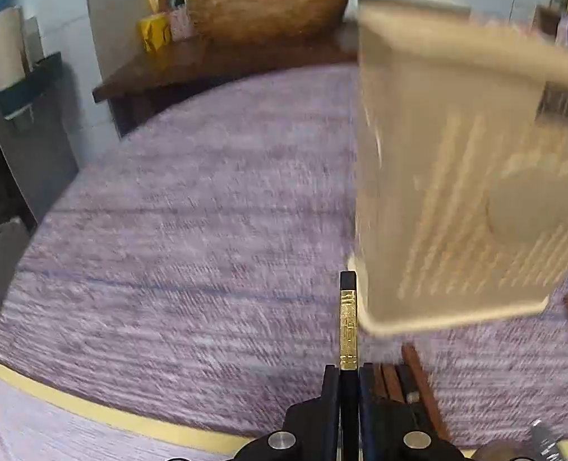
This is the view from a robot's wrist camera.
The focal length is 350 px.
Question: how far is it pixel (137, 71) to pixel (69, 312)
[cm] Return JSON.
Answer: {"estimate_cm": 66.6}

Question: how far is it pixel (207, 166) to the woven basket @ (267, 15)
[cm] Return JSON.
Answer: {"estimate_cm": 48.0}

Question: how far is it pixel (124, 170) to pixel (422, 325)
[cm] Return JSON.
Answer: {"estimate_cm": 32.2}

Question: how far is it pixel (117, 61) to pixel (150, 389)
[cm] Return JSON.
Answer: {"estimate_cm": 88.4}

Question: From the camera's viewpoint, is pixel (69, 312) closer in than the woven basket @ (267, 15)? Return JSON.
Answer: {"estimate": true}

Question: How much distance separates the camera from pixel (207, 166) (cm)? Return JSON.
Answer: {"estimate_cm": 32.0}

